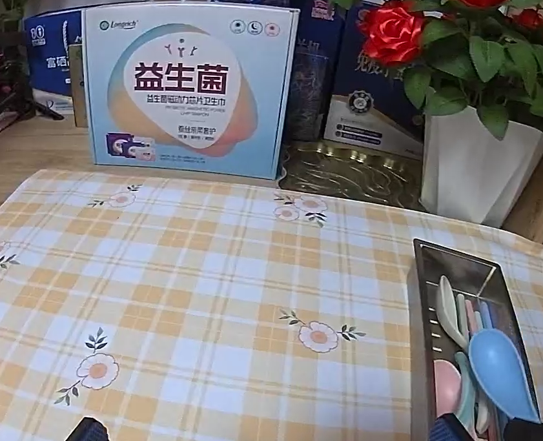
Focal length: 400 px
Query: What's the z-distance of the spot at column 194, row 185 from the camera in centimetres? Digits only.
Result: 46.4
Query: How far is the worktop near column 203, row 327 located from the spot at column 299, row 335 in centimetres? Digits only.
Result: 7.5
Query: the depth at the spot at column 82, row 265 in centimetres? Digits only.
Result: 33.0
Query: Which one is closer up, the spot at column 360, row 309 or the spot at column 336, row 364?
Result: spot at column 336, row 364
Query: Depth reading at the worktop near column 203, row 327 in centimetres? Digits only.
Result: 29.0
